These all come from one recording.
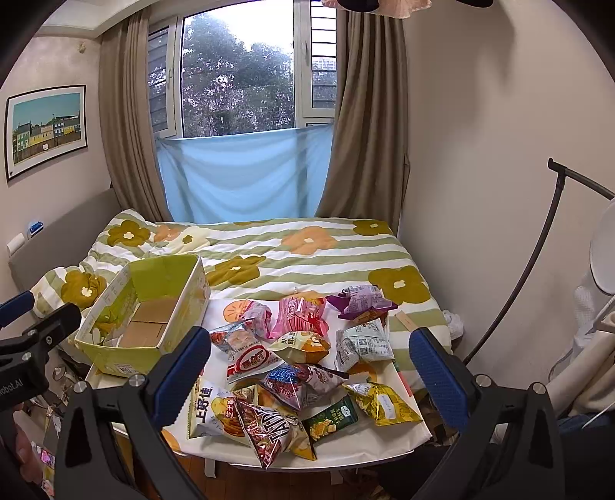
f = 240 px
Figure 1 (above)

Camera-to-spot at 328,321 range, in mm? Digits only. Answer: 500
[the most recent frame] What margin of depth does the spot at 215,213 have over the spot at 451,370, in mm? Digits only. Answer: 1505
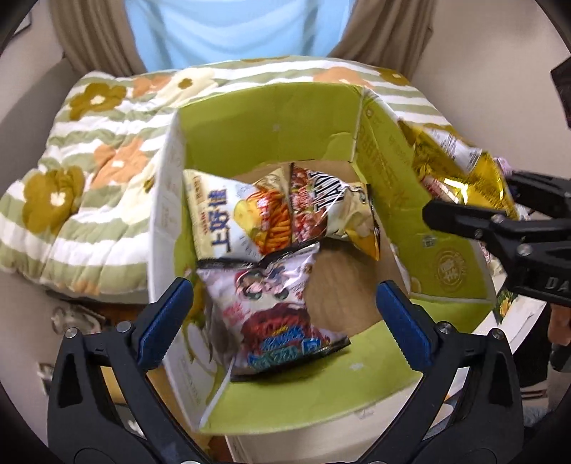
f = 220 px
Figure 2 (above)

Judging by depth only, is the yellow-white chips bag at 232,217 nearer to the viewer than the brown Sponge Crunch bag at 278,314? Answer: No.
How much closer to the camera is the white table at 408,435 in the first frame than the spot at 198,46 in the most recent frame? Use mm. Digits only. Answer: 622
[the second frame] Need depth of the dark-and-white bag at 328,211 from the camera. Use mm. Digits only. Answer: 203
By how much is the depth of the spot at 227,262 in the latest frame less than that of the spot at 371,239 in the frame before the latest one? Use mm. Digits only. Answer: 961
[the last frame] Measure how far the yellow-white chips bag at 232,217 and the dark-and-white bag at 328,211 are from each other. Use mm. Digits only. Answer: 89
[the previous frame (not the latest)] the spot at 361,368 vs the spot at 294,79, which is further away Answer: spot at 294,79
